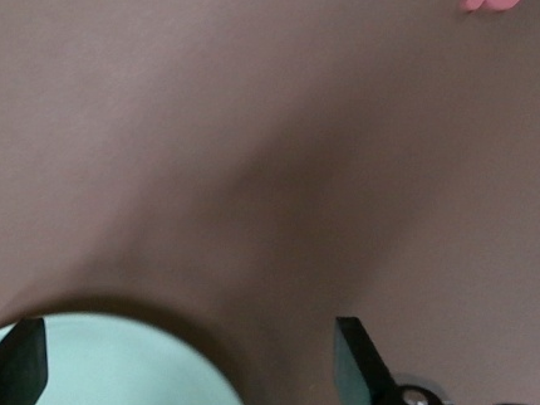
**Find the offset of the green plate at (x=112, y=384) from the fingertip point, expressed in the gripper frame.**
left 2.1 in / down 3.4 in / forward 4.2 in

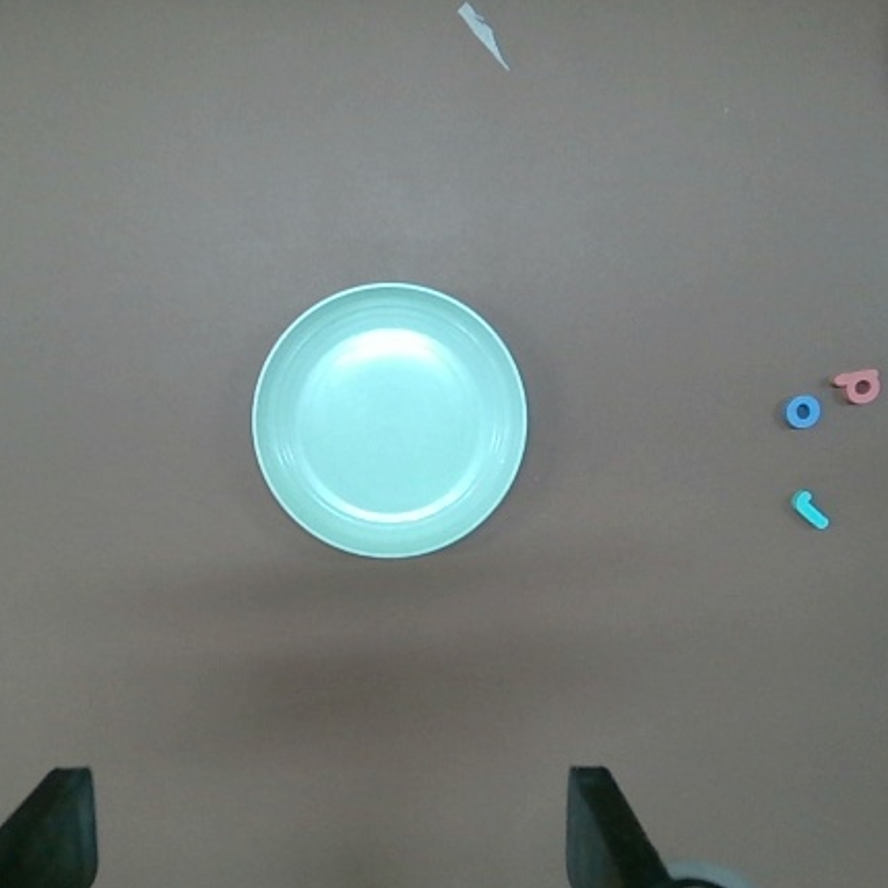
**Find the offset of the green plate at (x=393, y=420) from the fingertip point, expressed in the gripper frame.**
right 0.6 in / up 2.8 in / forward 17.3 in

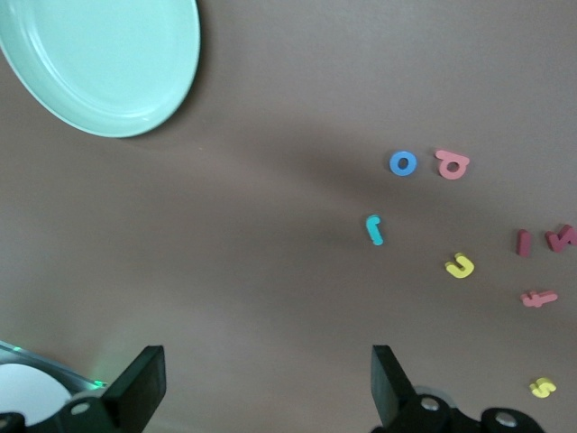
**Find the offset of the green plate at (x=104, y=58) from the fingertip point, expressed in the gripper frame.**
left 6.8 in / up 8.1 in / forward 7.6 in

